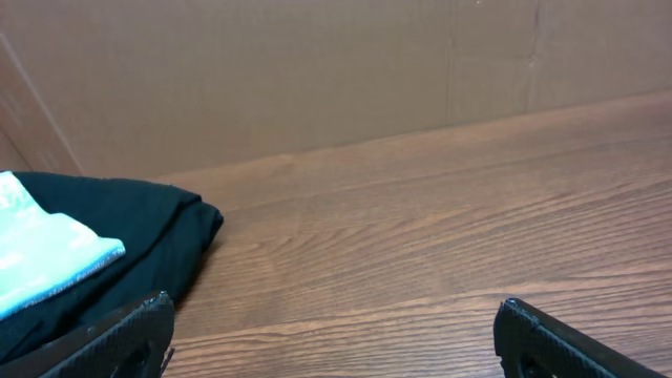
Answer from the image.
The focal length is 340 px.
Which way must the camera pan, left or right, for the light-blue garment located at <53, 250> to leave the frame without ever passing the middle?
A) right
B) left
A) right
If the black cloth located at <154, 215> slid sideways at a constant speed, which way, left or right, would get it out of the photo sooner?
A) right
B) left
B) left
